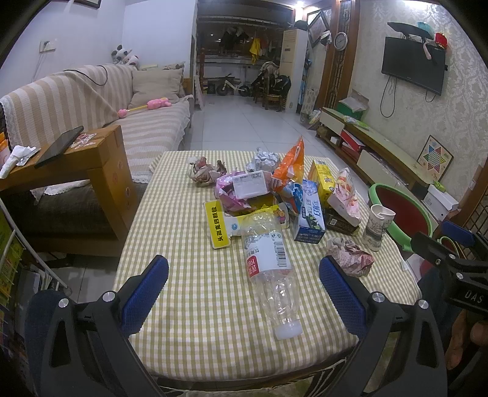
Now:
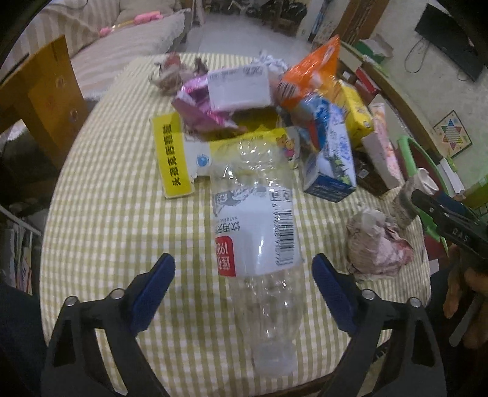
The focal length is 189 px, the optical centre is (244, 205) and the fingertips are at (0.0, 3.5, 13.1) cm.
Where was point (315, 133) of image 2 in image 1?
[294, 204]
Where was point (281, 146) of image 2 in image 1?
[276, 215]
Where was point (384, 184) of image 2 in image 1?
[351, 225]
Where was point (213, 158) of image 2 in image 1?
[241, 225]
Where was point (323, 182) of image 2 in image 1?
[304, 231]
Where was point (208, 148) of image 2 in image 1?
[237, 220]
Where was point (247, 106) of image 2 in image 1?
[255, 195]
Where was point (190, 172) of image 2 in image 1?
[228, 233]
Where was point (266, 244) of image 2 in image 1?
[272, 257]
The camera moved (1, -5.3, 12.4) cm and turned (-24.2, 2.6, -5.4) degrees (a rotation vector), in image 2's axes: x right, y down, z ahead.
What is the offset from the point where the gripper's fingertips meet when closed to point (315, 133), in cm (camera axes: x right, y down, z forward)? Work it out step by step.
Same point in image 1: (294, 204)
Lens distortion: too large to triangulate
Estimated depth ≈ 15.8 cm
Right of the camera ≈ 6.6 cm
Down from the camera ≈ -6.7 cm
From the fingertips = (right, down, depth) - fingertips = (6.6, -6.7, 15.8) - (0.0, 3.5, 13.1) = (6.6, -10.2, 2.7) cm
Would the fingertips close on that exact spot? no
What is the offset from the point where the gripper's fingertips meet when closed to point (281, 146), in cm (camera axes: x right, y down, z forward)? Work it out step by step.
Same point in image 1: (276, 215)
Lens distortion: too large to triangulate
Estimated depth ≈ 18.0 cm
Right of the camera ≈ 3.7 cm
Down from the camera ≈ -5.9 cm
From the fingertips = (right, down, depth) - fingertips = (3.7, -5.9, 18.0) - (0.0, 3.5, 13.1) = (3.7, -9.4, 4.9) cm
Would the fingertips close on that exact spot? no
